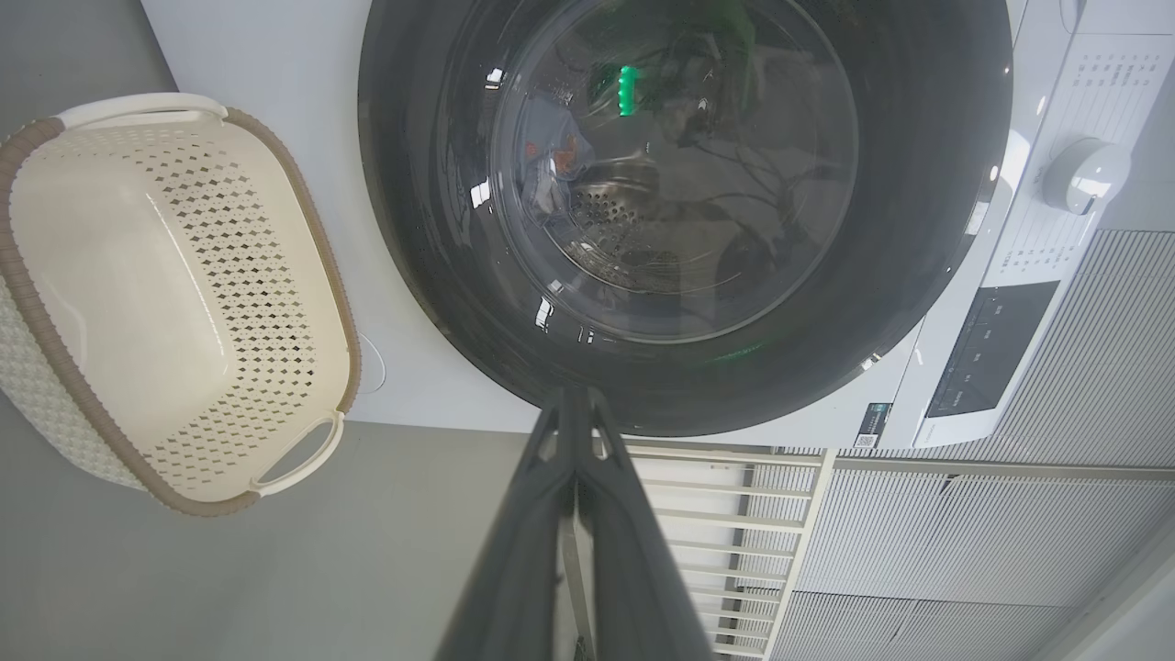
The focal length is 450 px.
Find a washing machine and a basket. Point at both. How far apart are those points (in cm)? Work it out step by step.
Washing machine: at (732, 209), depth ≈ 37.6 cm
Basket: at (181, 350), depth ≈ 41.0 cm
Difference in the image plane ≈ 51.8 cm
Depth difference = 41.0 − 37.6 = 3.4 cm
Distance = √(difference in the image plane² + depth difference²) = √(51.8² + 3.4²) = 51.9 cm
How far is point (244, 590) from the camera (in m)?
0.450
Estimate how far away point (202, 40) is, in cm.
35.5
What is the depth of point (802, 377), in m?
0.379
